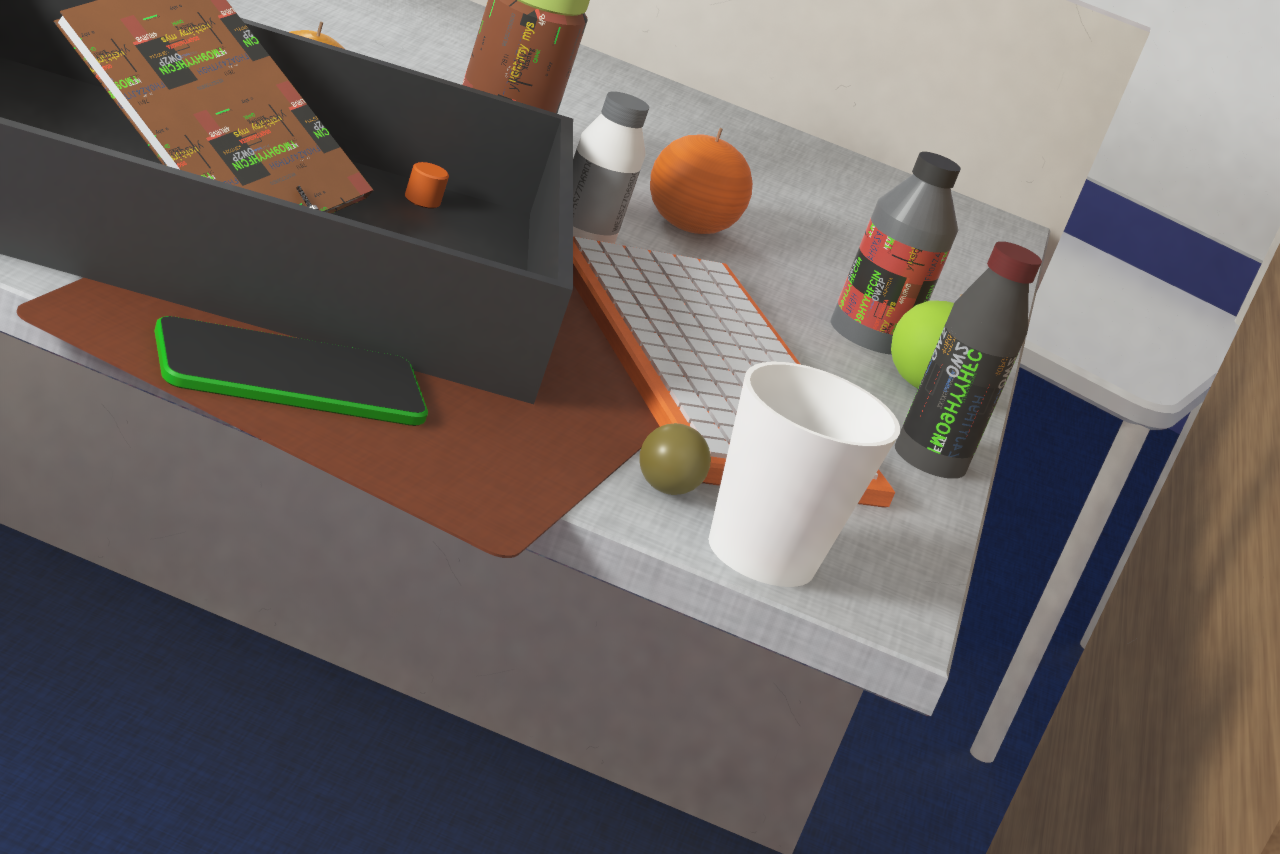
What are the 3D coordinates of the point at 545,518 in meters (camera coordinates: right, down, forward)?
(-0.050, 0.048, 1.201)

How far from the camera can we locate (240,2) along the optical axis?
5.886 feet

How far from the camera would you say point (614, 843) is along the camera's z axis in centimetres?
216.5

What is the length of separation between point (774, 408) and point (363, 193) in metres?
0.341

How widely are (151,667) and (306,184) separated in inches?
35.12

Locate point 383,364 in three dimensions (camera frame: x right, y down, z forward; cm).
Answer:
(-14.4, -3.5, 128.2)

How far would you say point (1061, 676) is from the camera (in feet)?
9.051

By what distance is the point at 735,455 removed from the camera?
120.6 cm

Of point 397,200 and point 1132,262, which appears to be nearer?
point 397,200

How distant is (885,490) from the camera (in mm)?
1343

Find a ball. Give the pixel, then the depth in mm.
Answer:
[675,459], 1252 mm

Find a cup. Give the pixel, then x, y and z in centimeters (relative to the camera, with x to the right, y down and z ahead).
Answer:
(795, 470), at (8.0, 2.2, 118.0)

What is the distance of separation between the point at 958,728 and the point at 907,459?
1.205 metres

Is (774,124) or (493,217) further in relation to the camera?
(774,124)

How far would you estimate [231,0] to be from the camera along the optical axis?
1.791 meters

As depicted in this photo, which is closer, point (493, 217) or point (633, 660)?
point (493, 217)

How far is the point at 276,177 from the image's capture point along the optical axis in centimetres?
139.9

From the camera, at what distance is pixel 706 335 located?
1459 millimetres

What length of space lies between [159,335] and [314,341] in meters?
0.092
